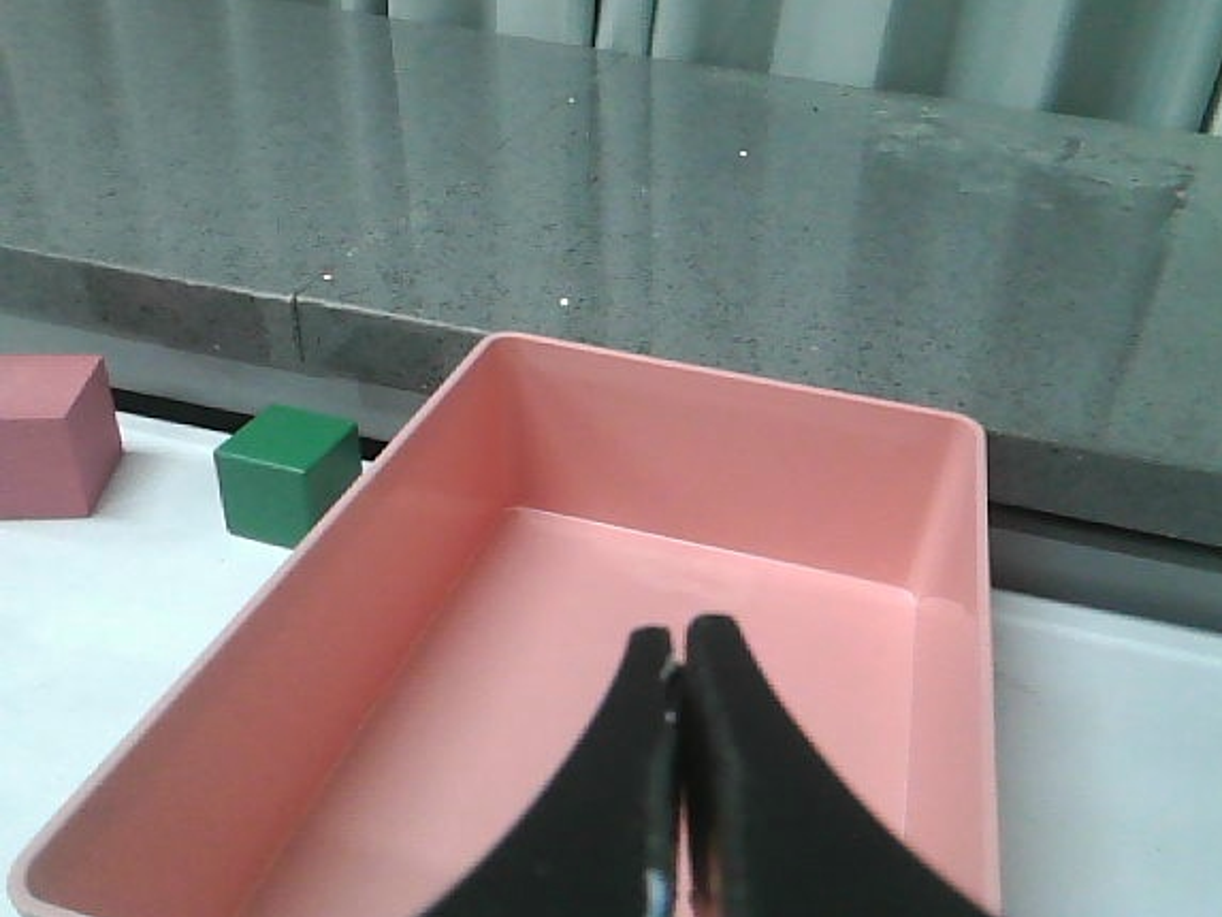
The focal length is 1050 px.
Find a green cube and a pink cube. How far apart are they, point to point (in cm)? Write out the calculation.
Green cube: at (286, 465), depth ~ 49.6 cm
Pink cube: at (58, 429), depth ~ 49.8 cm
Gap across the image ~ 10.8 cm
Depth gap = 49.8 - 49.6 = 0.2 cm
Total distance = sqrt(gap across the image**2 + depth gap**2) = sqrt(10.8**2 + 0.2**2) = 10.8 cm
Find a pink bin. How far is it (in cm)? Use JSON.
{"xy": [581, 493], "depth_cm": 54.3}
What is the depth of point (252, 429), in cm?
51.6
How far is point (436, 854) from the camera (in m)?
0.376
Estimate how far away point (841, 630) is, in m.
0.496
